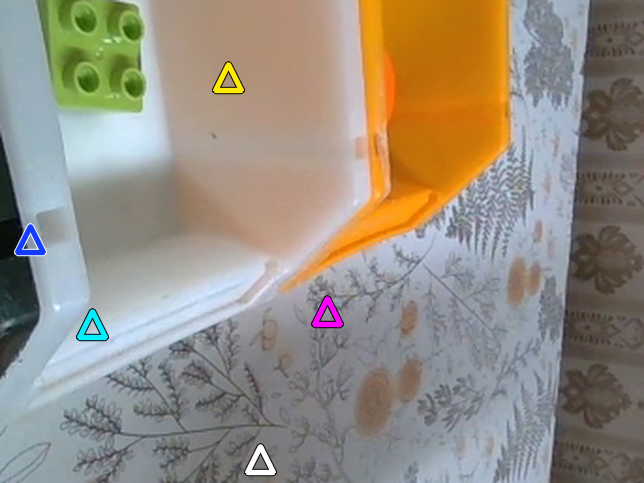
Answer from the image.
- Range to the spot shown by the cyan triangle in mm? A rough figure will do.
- From where the picture was taken, the spot shown by the cyan triangle is about 194 millimeters away.
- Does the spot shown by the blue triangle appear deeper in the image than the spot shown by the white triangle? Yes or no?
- No
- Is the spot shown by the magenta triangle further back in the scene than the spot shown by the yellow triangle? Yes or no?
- Yes
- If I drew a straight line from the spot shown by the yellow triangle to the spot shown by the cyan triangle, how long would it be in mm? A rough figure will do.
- Measured in 3D, the distance from the spot shown by the yellow triangle to the spot shown by the cyan triangle is 95 millimeters.
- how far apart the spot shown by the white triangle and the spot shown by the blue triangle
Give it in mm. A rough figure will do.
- The spot shown by the white triangle and the spot shown by the blue triangle are 210 millimeters apart.
